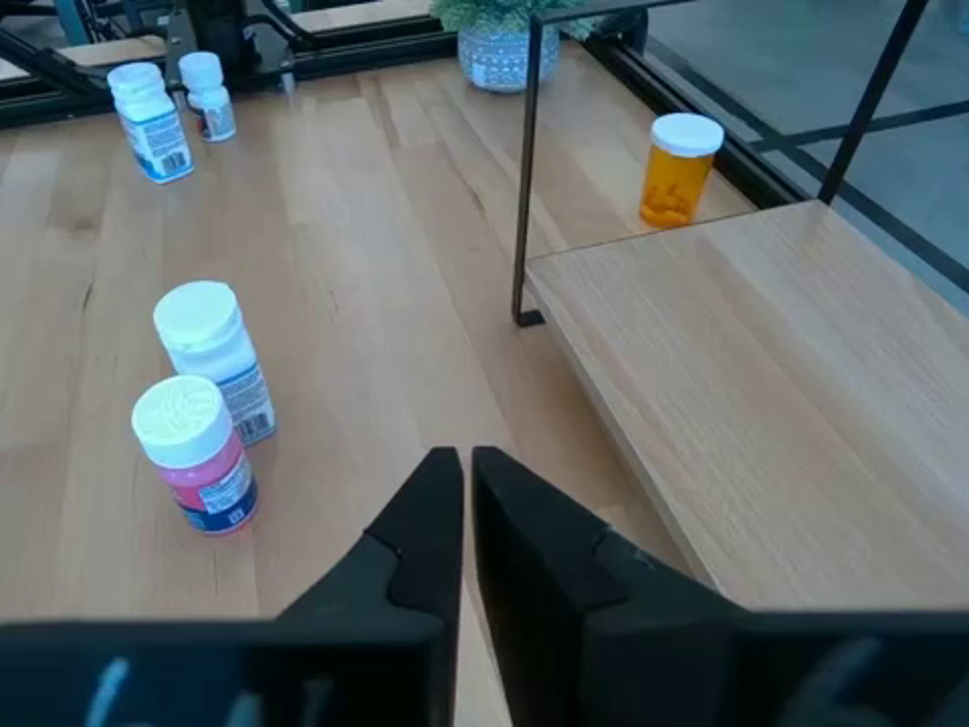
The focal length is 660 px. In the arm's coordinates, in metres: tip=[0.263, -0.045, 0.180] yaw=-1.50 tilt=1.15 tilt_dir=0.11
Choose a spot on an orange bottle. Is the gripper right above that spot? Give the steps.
Orange bottle: pixel (685, 132)
Going straight down, the gripper lands: below the picture
Offset right in the picture ≈ 0.157 m
Offset up in the picture ≈ 0.343 m
Picture right, in the arm's axes = (cos(yaw), sin(yaw)) = (cos(-1.50), sin(-1.50)) = (0.071, -0.997)
Picture up, in the arm's axes = (-sin(yaw), cos(yaw)) = (0.997, 0.071)
Move = offset right * picture right + offset up * picture up = 0.157 * (0.071, -0.997) + 0.343 * (0.997, 0.071) = (0.353, -0.132) m
Goal = tip + move = (0.263, -0.045) + (0.353, -0.132) = (0.616, -0.177) m
Length of the move = sqrt(0.353^2 + (-0.132)^2) = 0.377 m
Lined up (within 0.02 m)? 0.377 >= 0.02, so no
